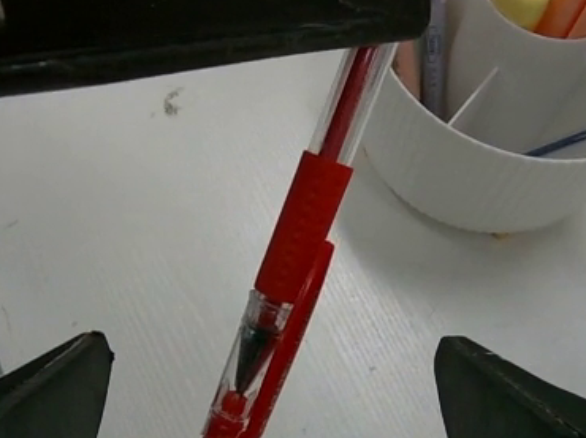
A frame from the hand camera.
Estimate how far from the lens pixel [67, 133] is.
37.1 centimetres
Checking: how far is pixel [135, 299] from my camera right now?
32.6 centimetres
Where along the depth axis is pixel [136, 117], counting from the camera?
37.9 centimetres
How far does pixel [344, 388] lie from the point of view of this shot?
31.0 centimetres
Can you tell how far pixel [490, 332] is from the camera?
32.8 centimetres
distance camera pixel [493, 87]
29.4 centimetres
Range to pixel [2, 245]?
33.6 centimetres
